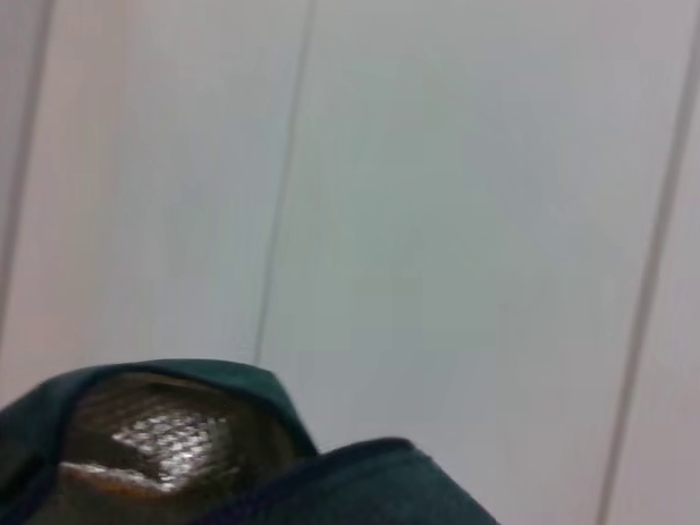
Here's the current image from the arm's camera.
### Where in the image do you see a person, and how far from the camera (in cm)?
Not found.

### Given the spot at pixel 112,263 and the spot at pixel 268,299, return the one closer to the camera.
spot at pixel 268,299

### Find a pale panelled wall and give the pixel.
443,214

